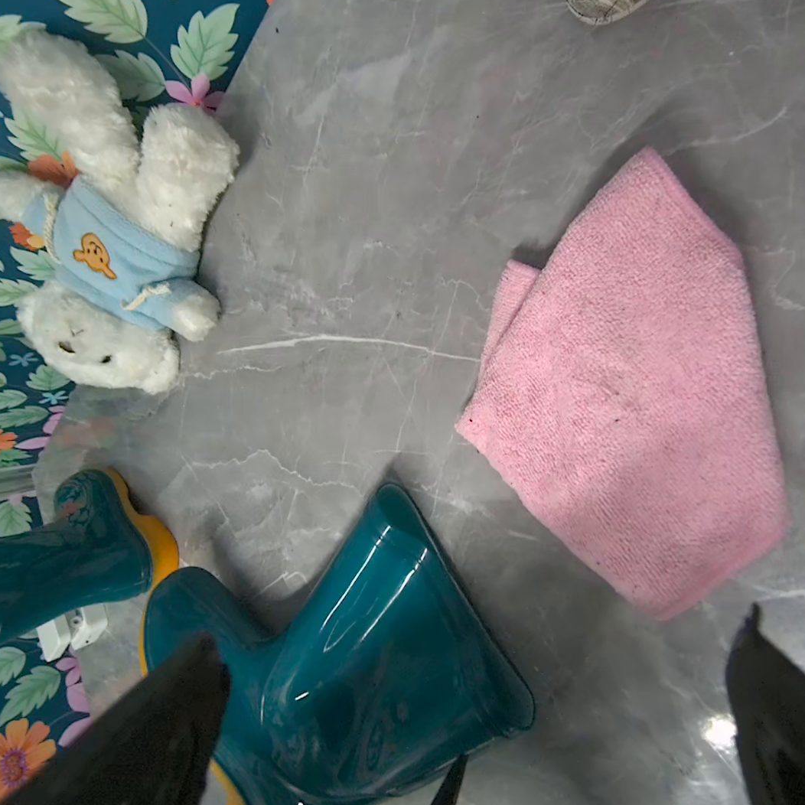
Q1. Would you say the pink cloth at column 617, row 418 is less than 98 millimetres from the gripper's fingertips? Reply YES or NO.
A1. NO

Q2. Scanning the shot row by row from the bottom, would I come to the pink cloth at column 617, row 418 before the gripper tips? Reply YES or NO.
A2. NO

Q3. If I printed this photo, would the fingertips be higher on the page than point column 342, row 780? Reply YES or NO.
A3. YES

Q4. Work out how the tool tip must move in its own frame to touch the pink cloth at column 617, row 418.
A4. right 78 millimetres; down 47 millimetres; forward 156 millimetres

